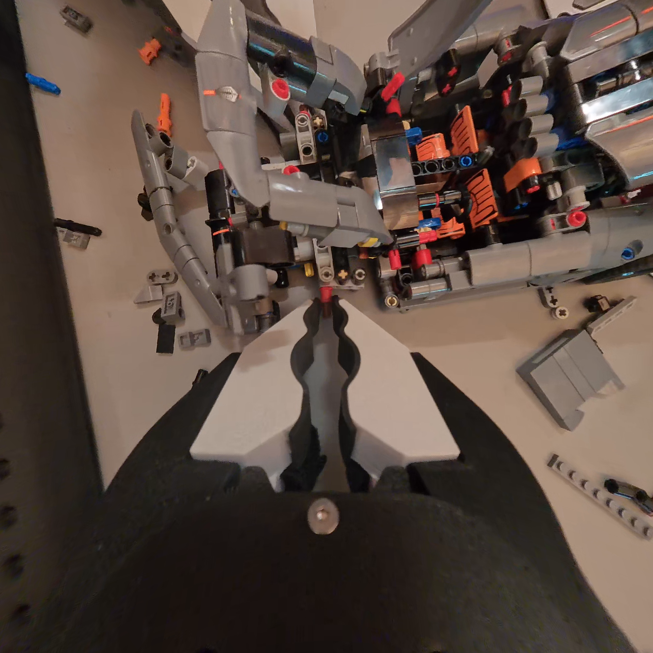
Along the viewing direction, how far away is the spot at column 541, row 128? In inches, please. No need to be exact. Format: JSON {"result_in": 4}
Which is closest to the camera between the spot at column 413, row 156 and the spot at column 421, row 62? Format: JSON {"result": "spot at column 421, row 62"}
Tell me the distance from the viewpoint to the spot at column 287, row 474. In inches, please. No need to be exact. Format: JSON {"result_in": 6}
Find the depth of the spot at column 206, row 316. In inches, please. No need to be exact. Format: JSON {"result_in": 6}
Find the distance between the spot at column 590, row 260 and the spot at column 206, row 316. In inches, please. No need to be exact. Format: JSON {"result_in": 7}
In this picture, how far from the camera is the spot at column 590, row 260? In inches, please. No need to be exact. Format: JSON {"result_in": 4}
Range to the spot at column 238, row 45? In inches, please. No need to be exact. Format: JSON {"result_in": 3}
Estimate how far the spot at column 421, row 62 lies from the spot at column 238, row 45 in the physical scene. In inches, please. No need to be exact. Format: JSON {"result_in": 3}
